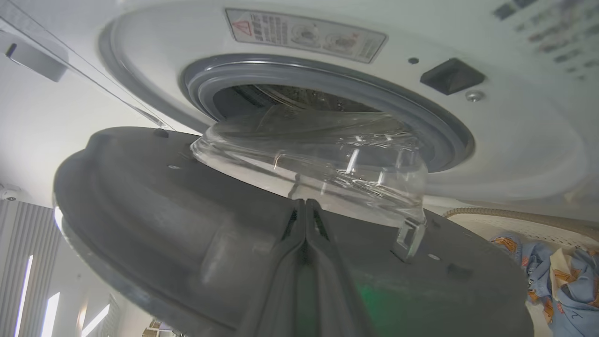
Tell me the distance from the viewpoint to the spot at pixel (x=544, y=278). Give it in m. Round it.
I'd estimate 0.35 metres.
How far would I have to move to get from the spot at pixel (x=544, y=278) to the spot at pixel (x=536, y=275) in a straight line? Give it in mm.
The distance is about 11 millimetres.
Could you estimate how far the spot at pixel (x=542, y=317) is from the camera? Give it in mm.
Looks like 369 millimetres.
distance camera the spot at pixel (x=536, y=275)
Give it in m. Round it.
Roughly 0.36 metres from the viewpoint.
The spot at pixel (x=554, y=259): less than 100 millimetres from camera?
No.
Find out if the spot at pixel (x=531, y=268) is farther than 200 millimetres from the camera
Yes.
